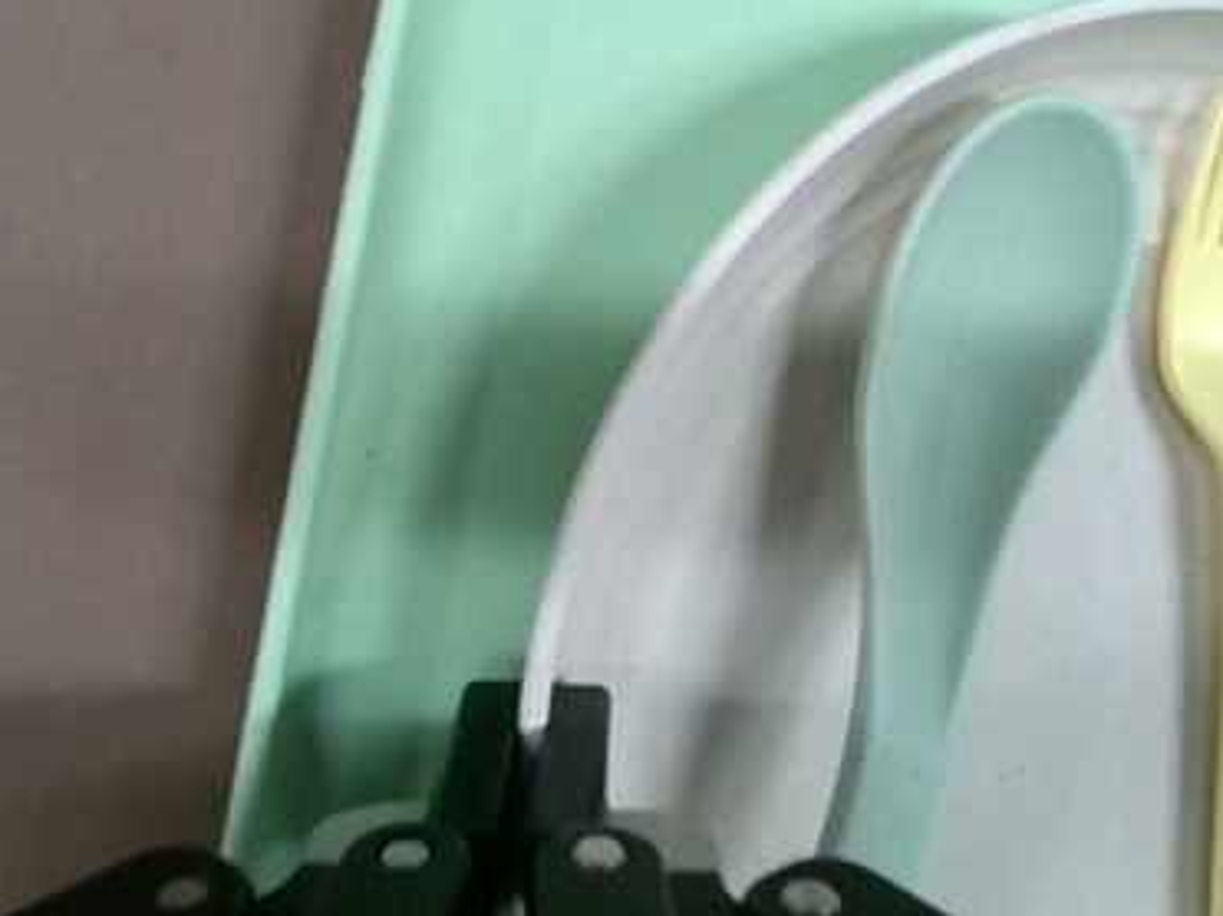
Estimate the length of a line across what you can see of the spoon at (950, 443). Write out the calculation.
Real size ≈ 8.4 cm
Edges: (850, 723), (1074, 99)
Size in pixels = √((1074 - 850)² + (723 - 99)²) = 663 px
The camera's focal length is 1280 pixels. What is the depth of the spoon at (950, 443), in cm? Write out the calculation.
Distance = focal length × real size / size in pixels = 1280 × 8.4 / 663 = 16.2 cm
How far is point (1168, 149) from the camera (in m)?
0.17
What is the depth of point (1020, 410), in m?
0.17
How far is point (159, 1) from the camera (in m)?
0.15
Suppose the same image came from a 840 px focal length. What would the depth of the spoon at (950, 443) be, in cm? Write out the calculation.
Distance = focal length × real size / size in pixels = 840 × 8.4 / 663 = 10.6 cm
